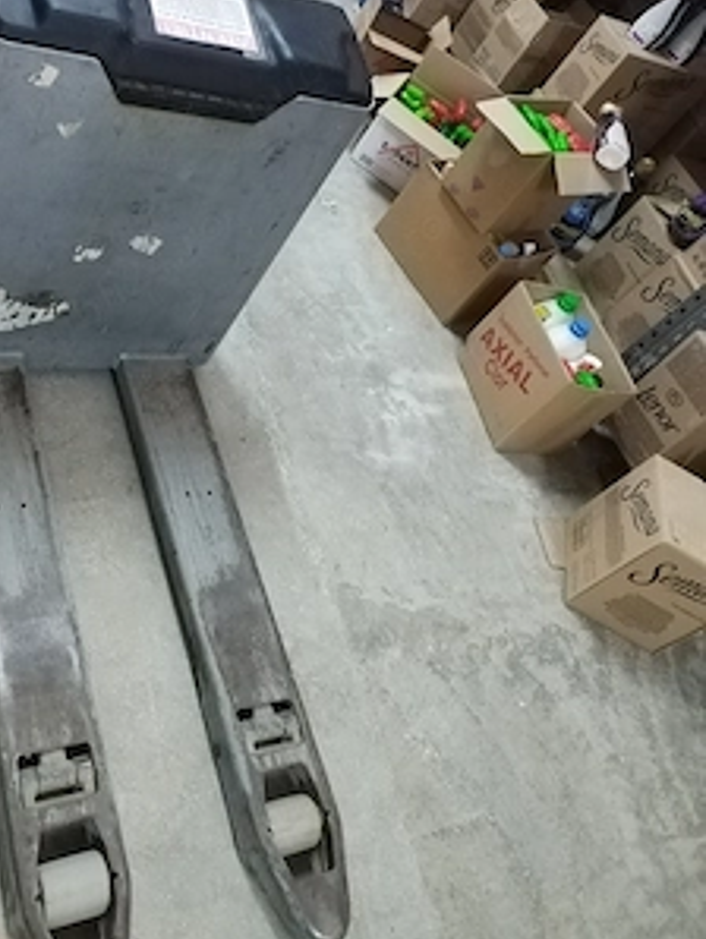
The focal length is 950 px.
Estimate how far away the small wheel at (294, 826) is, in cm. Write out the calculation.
Edges: (289, 795), (304, 853)
Physical size ~ 10.1 cm
Size in the image = sqrt((304 - 289)**2 + (853 - 795)**2) = 60 px
Distance = focal length * physical size / size in the image = 950 * 10.1 / 60 = 159.9 cm
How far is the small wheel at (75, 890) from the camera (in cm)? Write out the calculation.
Edges: (41, 898), (111, 880)
Physical size ~ 10.8 cm
Size in the image = sqrt((111 - 41)**2 + (898 - 880)**2) = 72 px
Distance = focal length * physical size / size in the image = 950 * 10.8 / 72 = 142.5 cm
